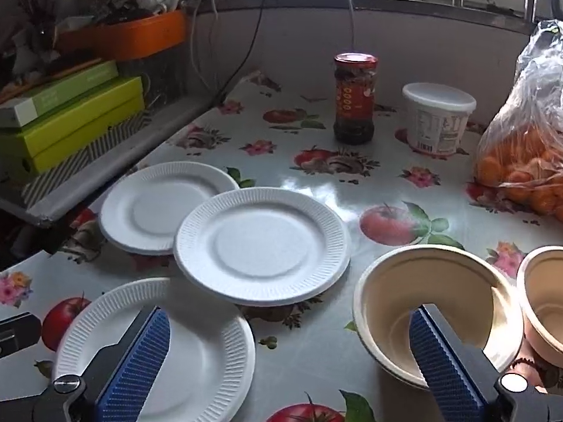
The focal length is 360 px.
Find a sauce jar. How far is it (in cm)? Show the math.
Location: (355, 96)
Edge pixels: (335, 98), (374, 98)
Size in the image = 374 − 335 = 39 px
Physical size ≈ 5.9 cm
Distance from the camera = focal length × physical size / size in the image = 360 × 5.9 / 39 = 54.5 cm
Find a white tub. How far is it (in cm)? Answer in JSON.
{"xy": [440, 116], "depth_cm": 47.5}
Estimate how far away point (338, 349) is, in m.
0.27
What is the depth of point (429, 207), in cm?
41.5
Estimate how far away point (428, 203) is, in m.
0.42
